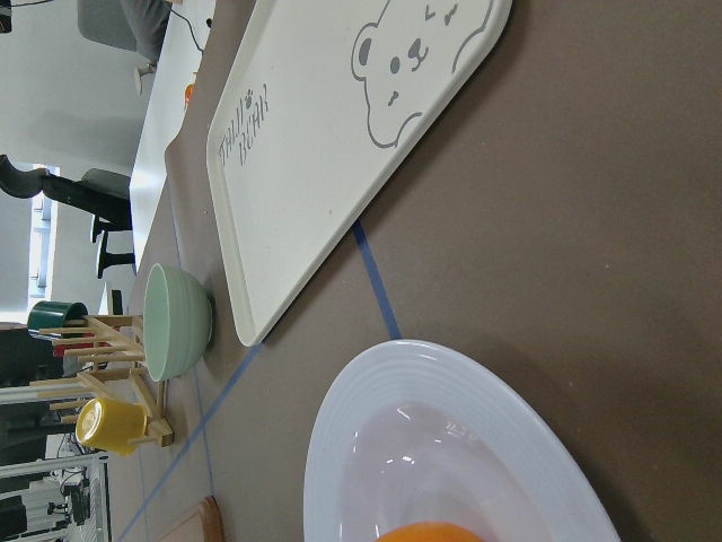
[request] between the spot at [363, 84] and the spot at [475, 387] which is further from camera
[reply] The farther one is the spot at [363, 84].
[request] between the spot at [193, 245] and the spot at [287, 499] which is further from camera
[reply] The farther one is the spot at [193, 245].
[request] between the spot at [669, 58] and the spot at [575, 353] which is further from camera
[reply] The farther one is the spot at [575, 353].
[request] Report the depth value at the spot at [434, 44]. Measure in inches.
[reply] Approximately 11.0 in.
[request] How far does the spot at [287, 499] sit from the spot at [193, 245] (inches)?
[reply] 14.4 in or so.
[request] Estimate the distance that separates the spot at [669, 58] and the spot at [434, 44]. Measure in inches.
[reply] Estimated: 5.1 in.
